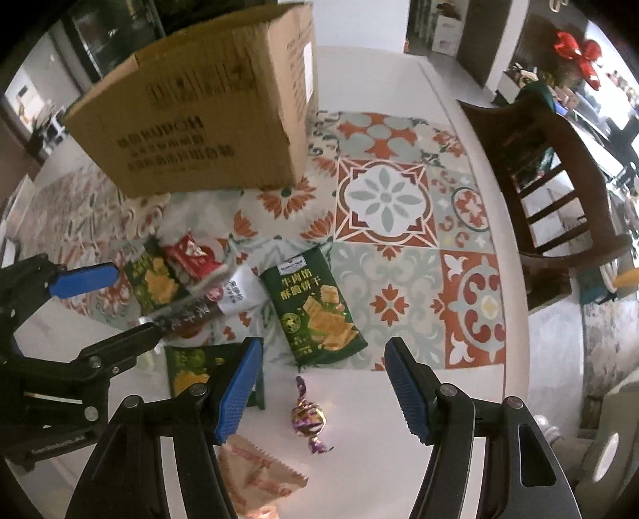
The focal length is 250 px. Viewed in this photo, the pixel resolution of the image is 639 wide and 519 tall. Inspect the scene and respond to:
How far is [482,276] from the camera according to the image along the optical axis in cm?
18.1

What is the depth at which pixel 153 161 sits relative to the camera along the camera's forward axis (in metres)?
0.171

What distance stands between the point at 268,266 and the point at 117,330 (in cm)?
17.6

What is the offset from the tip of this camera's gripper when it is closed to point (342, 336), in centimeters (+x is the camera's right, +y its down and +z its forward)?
(1.2, 0.4, 2.9)

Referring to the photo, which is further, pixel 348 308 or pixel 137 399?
pixel 348 308

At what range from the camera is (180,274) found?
0.611ft

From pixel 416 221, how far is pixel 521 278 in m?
0.118

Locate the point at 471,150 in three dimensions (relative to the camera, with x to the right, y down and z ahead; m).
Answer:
(0.178, -0.151, 0.230)

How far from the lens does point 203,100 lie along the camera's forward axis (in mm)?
116

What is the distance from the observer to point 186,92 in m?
0.108

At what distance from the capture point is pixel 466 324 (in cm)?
16.9

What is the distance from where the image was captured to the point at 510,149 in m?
0.351

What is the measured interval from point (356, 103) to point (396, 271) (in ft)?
0.772

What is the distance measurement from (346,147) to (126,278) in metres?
0.270

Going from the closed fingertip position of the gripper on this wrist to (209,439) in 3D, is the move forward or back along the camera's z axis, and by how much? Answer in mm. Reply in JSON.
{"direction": "back", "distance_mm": 72}

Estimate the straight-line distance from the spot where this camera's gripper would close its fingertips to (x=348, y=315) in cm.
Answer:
3.9

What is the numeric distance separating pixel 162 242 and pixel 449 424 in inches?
10.20

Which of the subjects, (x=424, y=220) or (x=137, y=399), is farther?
(x=424, y=220)

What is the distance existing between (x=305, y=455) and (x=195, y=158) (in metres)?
0.251

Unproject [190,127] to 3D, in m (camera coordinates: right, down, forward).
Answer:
(-0.098, -0.109, 0.138)

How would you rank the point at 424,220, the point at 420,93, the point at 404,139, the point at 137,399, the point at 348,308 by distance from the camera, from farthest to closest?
1. the point at 420,93
2. the point at 404,139
3. the point at 424,220
4. the point at 348,308
5. the point at 137,399

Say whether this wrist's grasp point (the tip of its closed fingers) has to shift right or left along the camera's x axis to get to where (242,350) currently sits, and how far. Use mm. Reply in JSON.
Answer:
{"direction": "left", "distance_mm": 37}

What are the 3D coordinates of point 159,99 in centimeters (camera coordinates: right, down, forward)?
(-11.3, -12.1, 10.8)

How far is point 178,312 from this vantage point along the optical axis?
16.5cm

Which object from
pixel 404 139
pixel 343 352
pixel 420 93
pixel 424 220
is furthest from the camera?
pixel 420 93

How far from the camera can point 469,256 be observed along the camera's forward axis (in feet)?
0.615

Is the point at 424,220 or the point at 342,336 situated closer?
the point at 342,336
